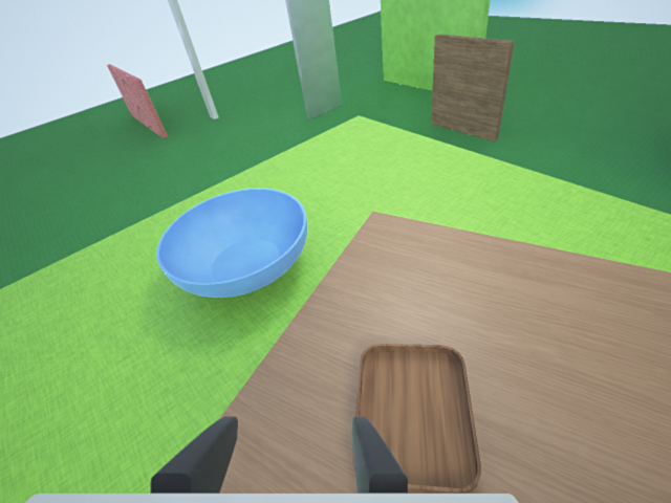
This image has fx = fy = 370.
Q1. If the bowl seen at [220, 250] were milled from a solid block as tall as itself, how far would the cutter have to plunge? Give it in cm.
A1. 4.1

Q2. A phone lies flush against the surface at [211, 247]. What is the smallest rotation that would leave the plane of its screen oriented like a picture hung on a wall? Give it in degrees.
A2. 60

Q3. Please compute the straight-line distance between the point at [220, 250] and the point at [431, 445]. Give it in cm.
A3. 27.0

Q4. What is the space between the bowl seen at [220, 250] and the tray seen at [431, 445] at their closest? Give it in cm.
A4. 9.7

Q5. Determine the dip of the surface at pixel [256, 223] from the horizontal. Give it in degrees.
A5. 35

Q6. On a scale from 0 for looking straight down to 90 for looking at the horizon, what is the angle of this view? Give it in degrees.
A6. 49

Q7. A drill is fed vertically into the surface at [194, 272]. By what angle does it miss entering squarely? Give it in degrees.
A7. 33

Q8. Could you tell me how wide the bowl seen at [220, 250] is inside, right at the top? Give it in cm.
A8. 13.5

